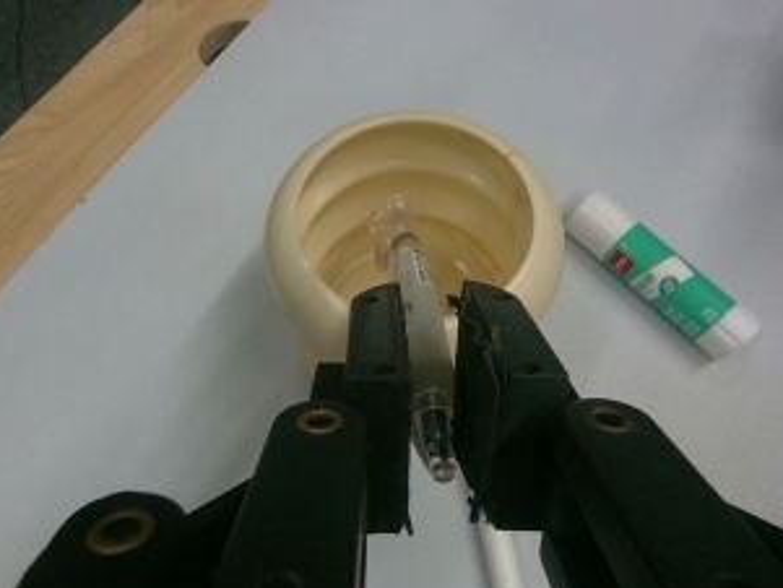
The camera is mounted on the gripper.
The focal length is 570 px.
(1) Looking at this picture, how long is the glue stick at column 688, row 300?
(1) 0.049 m (2) 0.025 m (3) 0.095 m
Solution: 3
(2) What's the grasp width for the glue stick at column 688, row 300, in m?
Solution: 0.024 m
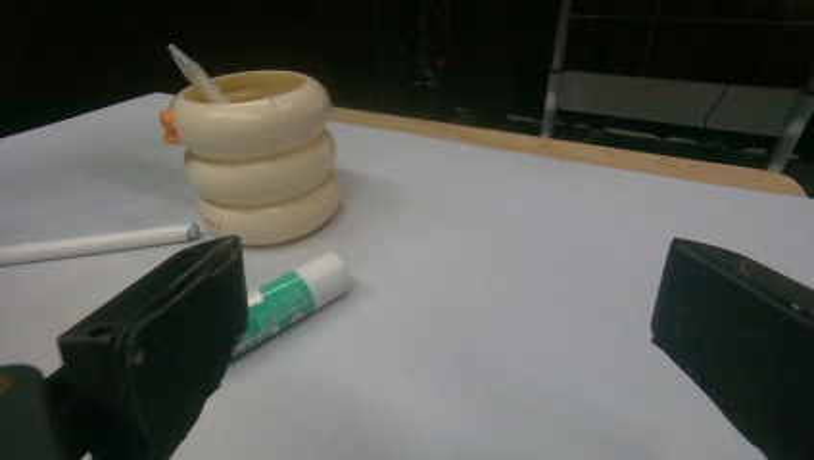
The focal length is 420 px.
(3) What's the grasp width for the cream holder at column 256, row 138?
(1) 0.096 m (2) 0.201 m
Solution: 1
